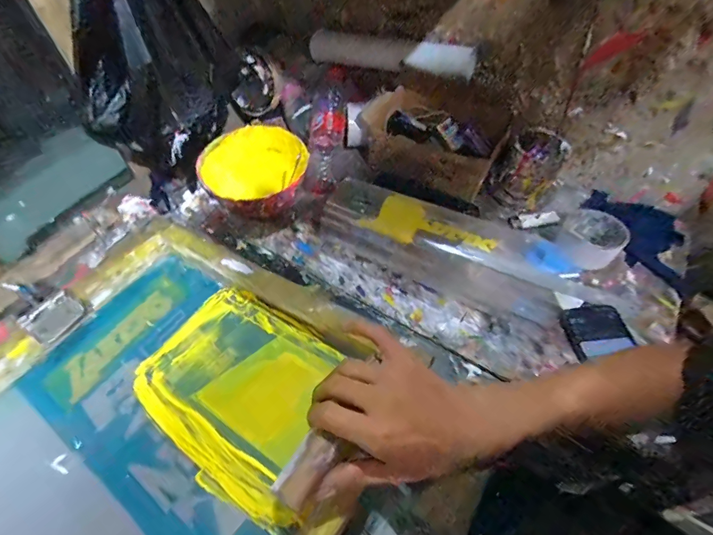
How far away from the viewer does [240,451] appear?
0.382 m

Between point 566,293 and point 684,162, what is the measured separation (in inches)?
11.16

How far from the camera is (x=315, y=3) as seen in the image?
0.664 m

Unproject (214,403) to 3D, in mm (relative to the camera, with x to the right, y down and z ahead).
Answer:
(-161, 153, 413)

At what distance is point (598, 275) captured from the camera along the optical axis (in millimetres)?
547

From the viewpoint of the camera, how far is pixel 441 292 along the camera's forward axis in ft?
1.740

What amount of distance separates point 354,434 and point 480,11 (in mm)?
632

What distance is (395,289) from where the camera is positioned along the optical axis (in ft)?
1.798

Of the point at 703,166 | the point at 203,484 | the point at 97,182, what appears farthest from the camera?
the point at 97,182

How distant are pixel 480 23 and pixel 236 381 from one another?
0.634m

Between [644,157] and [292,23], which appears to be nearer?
[644,157]

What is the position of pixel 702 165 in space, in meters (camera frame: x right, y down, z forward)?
(0.513, -0.152, 0.572)

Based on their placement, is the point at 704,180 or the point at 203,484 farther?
the point at 704,180

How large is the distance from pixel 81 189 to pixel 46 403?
0.505m

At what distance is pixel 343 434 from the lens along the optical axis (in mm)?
275

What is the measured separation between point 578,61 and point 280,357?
1.947 feet

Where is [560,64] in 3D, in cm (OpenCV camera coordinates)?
(31.1, -31.0, 58.1)

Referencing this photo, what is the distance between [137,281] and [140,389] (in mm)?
178

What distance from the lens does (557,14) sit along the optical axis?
572 millimetres

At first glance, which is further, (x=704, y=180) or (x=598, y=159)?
(x=598, y=159)

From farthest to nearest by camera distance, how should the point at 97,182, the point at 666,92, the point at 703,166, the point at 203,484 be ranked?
the point at 97,182
the point at 703,166
the point at 666,92
the point at 203,484

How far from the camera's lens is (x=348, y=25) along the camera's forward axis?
2.204ft

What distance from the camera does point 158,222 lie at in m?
0.565
